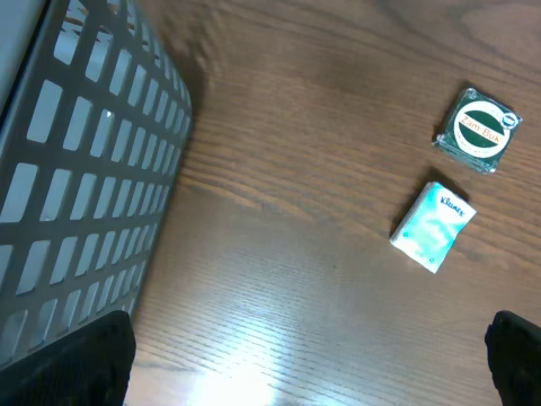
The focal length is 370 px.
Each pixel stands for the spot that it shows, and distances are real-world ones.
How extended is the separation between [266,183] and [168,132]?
0.364ft

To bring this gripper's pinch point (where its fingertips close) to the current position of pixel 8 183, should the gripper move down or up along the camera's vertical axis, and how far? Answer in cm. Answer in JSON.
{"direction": "up", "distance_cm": 4.2}

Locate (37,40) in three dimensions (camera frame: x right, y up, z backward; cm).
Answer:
(-8.9, 6.3, -15.0)

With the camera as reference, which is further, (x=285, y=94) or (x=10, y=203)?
(x=285, y=94)

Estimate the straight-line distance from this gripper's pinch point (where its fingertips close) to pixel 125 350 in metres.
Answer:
0.047

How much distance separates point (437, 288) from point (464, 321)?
0.044 metres

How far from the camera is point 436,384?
0.357 meters

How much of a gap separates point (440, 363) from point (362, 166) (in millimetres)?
218

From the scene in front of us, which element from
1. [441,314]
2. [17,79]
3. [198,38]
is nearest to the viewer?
[17,79]

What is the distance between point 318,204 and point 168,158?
6.01 inches

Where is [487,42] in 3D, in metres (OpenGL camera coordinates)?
(0.230, 0.171, -0.365)

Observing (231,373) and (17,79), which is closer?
(17,79)

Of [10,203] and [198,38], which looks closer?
[10,203]

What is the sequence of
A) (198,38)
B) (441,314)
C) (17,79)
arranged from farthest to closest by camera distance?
(198,38) > (441,314) > (17,79)

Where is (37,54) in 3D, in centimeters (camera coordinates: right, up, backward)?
(-9.0, 5.8, -15.1)

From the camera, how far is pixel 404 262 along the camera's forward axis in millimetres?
366

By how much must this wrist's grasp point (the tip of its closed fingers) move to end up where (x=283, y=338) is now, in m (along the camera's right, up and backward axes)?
(0.005, -0.106, -0.283)

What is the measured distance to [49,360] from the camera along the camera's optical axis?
0.076 meters

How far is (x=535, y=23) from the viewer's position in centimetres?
35.9

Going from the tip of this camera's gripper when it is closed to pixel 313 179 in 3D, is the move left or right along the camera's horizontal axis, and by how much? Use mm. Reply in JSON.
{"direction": "right", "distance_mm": 37}

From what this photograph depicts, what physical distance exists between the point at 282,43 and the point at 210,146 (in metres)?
0.134

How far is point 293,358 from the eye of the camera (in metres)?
0.376

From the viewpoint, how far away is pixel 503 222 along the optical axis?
0.355 m

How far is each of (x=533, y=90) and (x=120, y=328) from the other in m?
0.435

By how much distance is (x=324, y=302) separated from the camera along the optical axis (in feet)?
1.228

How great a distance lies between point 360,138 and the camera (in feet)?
1.236

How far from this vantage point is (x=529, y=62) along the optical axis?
0.358m
